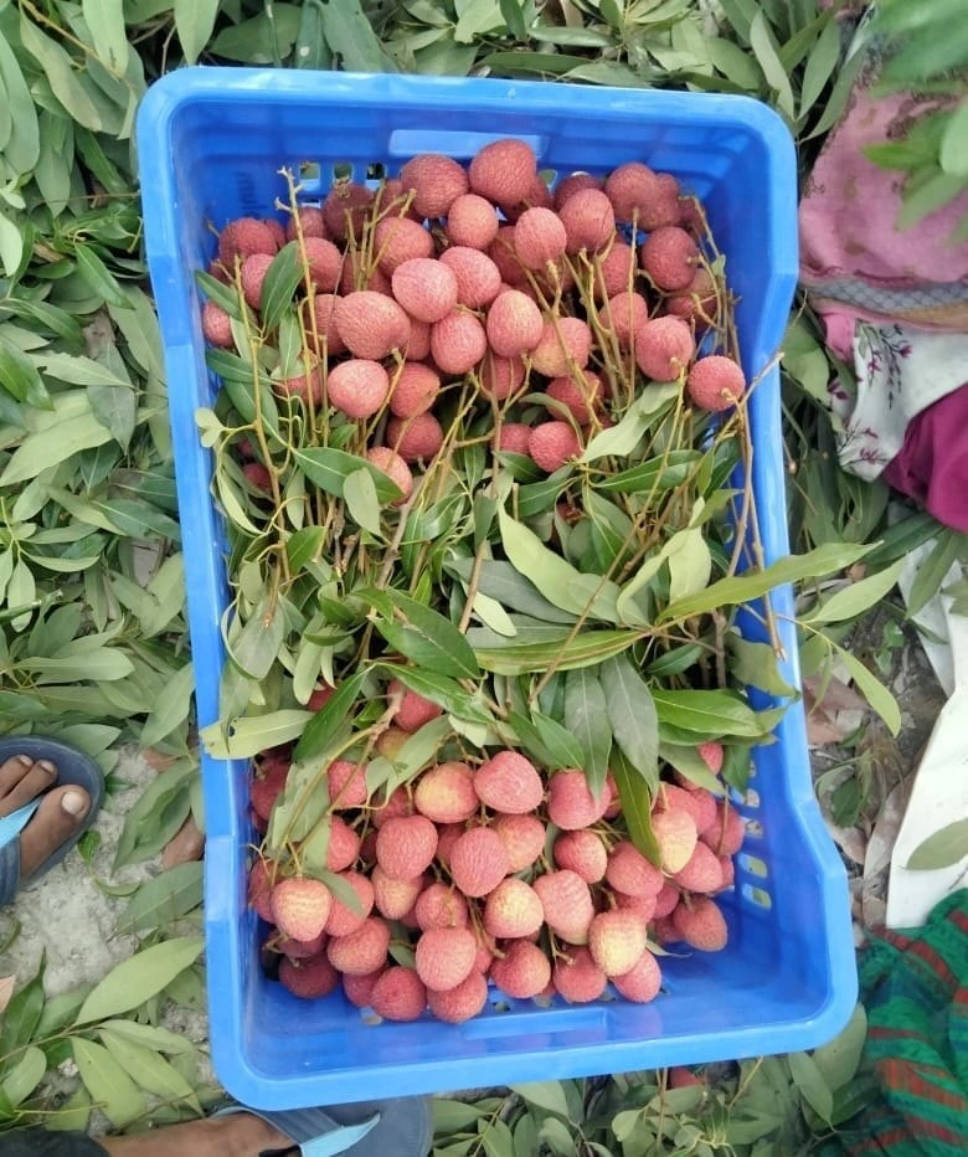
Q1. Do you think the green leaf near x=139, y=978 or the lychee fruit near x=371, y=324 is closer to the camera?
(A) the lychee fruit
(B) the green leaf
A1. A

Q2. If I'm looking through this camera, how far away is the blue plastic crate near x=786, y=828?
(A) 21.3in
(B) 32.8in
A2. B

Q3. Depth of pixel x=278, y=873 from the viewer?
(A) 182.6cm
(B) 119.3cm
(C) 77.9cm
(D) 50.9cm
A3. C

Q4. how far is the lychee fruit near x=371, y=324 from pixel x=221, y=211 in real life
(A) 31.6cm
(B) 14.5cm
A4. B

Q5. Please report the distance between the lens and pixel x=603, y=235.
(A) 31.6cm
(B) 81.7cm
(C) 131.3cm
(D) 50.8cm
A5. B

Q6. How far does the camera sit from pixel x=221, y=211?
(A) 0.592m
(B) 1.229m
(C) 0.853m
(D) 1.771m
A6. C

